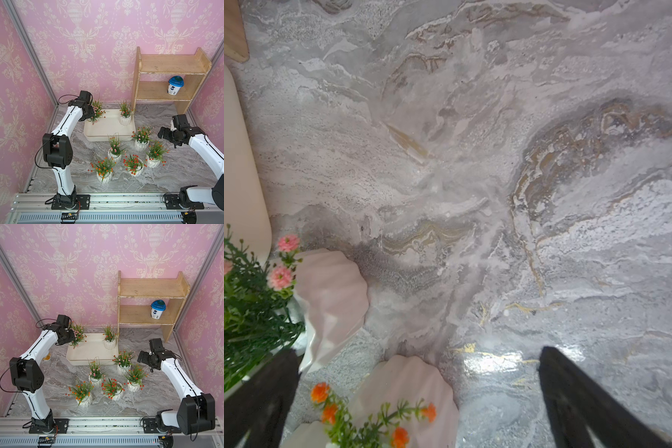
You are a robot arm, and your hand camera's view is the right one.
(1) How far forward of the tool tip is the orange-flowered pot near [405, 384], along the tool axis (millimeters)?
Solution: 58 mm
